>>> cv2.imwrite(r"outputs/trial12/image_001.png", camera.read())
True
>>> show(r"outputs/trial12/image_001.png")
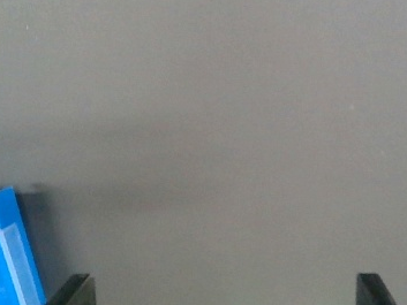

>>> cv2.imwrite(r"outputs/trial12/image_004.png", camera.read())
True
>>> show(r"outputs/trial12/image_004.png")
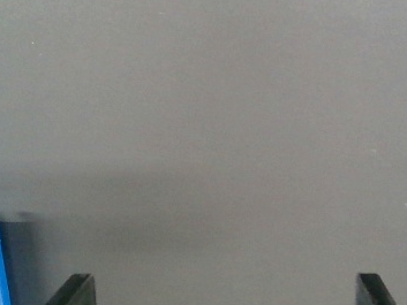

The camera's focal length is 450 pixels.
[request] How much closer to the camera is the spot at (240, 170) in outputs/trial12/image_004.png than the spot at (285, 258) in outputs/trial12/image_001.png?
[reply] 4.8 inches
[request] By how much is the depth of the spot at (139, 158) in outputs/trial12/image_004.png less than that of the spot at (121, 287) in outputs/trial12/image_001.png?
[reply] 5.9 inches
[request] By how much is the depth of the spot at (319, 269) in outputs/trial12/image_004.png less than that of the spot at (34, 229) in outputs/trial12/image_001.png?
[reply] 4.1 inches
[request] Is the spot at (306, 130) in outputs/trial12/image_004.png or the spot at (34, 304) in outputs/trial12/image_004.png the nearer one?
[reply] The spot at (306, 130) in outputs/trial12/image_004.png
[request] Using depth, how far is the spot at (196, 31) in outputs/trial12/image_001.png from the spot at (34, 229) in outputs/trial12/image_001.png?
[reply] 15.4 inches
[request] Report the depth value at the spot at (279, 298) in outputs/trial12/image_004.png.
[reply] 24.5 inches
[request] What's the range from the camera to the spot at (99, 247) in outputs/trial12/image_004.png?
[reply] 24.7 inches
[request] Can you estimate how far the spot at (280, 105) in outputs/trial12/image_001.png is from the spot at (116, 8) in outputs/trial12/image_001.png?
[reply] 10.1 inches
